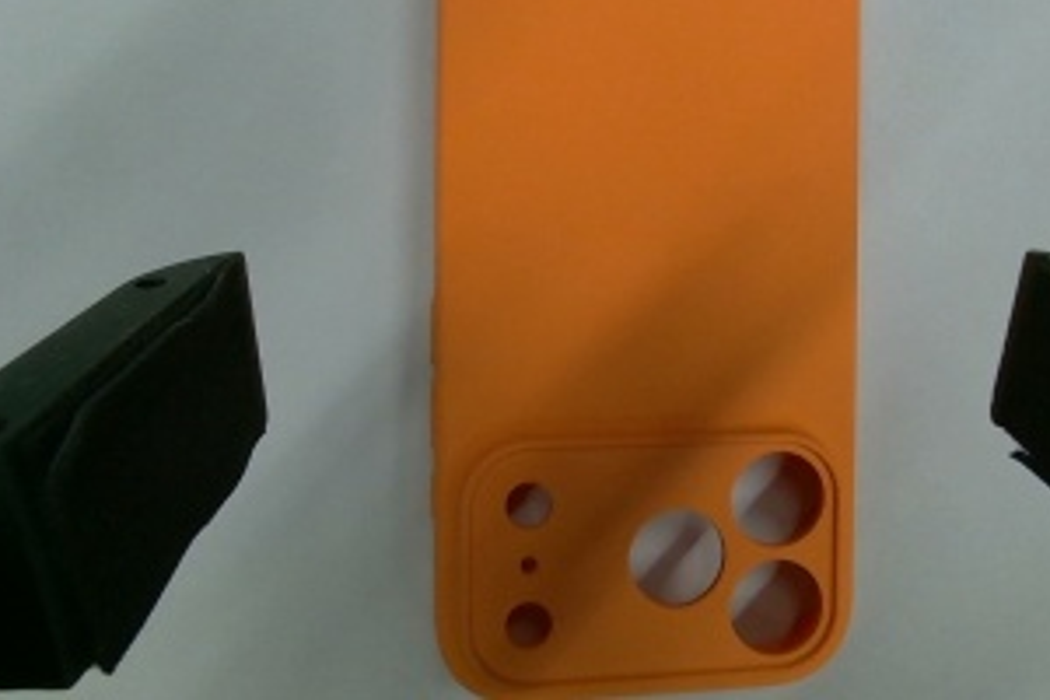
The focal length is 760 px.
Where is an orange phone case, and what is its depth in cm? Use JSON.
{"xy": [645, 211], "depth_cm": 13.0}
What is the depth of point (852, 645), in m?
0.149
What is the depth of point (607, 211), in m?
0.129
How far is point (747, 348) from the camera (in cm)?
13.3
